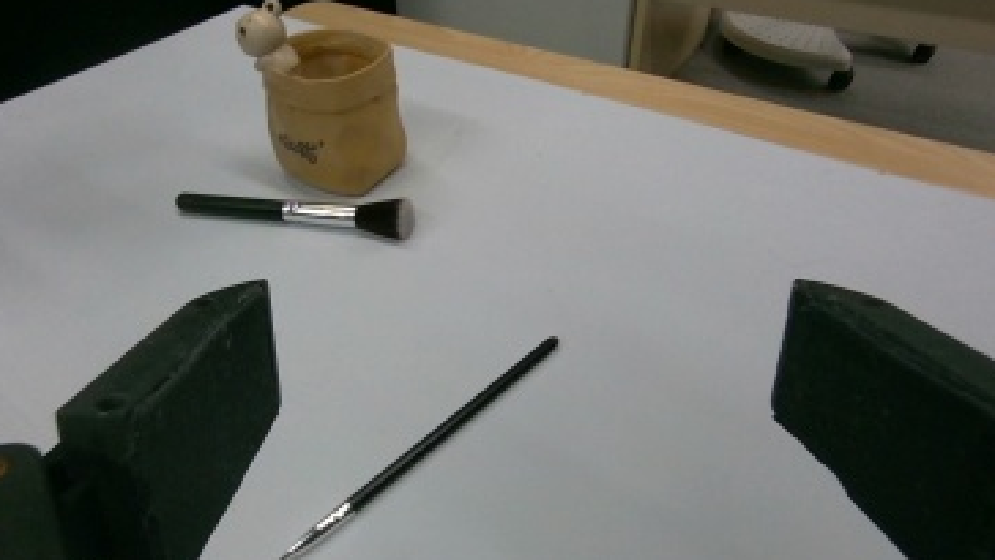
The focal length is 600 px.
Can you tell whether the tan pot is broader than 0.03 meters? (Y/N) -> Y
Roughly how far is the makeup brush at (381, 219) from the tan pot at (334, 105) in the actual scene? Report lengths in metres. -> 0.067 meters
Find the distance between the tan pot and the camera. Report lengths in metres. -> 0.321 meters
